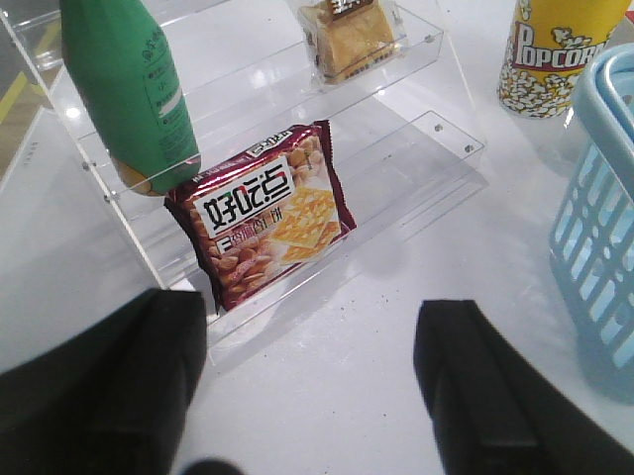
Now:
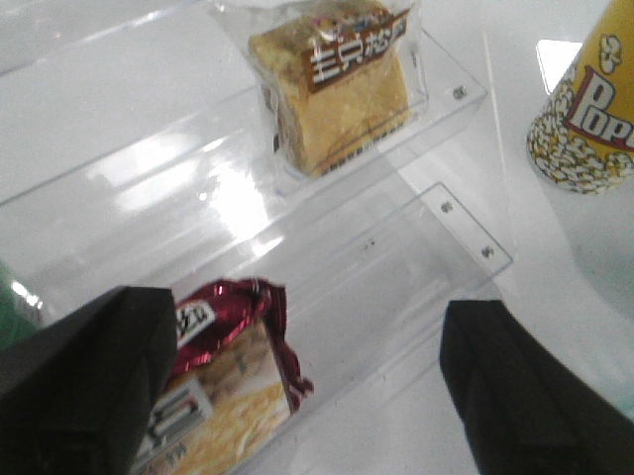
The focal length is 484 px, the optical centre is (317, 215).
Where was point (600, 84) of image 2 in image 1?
[525, 29]
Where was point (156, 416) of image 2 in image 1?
[265, 174]
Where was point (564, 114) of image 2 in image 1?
[511, 59]
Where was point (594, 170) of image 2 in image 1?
[541, 94]
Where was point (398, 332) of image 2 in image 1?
[412, 201]
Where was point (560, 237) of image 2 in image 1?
[525, 143]
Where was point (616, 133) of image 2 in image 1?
[544, 59]
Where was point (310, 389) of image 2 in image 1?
[354, 227]
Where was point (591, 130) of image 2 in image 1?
[529, 62]
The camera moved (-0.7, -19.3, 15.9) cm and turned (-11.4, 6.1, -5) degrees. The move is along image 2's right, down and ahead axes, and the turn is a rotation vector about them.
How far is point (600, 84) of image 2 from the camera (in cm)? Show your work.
In image 1: (525, 29)
Lens distortion: small
Without the rotation = (525, 29) rotated by (11.4, -6.1, 5) degrees = (504, -62)
Parallax in y = -62 - 84 = -146 px
Pixels from centre = -62 - 215 = -277 px
Depth = (focal length · move down - pixels from centre · move ahead) / parallax = (484 · (-19.3) - (-277) · 15.9) / (-146) = (-9341.2 - (-4404.3)) / (-146) = -4936.9 / (-146) = 33.8 cm
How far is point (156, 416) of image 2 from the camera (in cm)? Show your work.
In image 1: (265, 174)
Lens distortion: small
Without the rotation = (265, 174) rotated by (11.4, -6.1, 5) degrees = (217, 65)
Parallax in y = 65 - 416 = -351 px
Pixels from centre = 65 - 215 = -150 px
Depth = (focal length · move down - pixels from centre · move ahead) / parallax = (484 · (-19.3) - (-150) · 15.9) / (-351) = (-9341.2 - (-2385)) / (-351) = -6956.2 / (-351) = 19.8 cm
